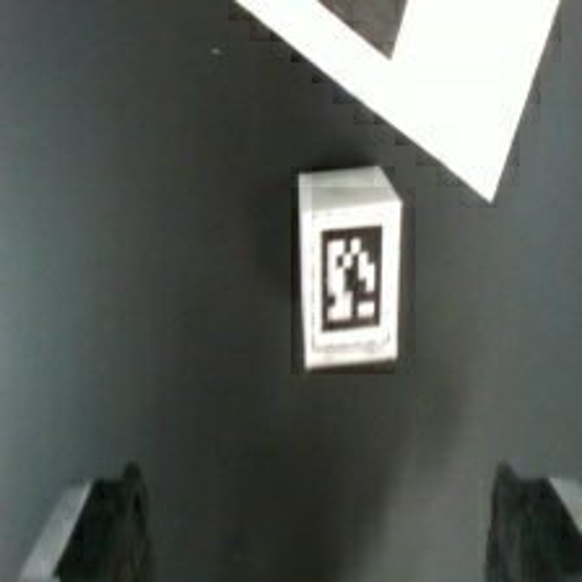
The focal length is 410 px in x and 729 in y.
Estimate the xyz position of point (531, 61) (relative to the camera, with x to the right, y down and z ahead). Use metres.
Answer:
(0.086, -0.046, 0.150)

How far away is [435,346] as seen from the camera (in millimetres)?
172

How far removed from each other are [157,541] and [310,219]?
0.384 feet

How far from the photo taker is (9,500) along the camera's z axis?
179 mm

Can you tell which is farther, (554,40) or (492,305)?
(492,305)

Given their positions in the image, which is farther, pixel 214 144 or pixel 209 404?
pixel 209 404

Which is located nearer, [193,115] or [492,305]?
[193,115]

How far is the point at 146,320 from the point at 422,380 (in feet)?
0.38

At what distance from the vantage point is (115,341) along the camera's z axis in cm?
16.6

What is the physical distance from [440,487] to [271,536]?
78mm

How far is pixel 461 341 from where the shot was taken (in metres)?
0.17

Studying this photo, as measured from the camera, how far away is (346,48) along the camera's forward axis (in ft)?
0.48

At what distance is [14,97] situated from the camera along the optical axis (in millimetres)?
146

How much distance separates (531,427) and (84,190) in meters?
0.19

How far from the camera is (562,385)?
0.585ft

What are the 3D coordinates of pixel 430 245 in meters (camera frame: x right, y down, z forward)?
(0.054, -0.009, 0.163)

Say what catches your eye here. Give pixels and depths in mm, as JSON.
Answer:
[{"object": "small white block", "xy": [352, 271], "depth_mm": 132}]

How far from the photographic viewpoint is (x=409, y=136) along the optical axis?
154 mm
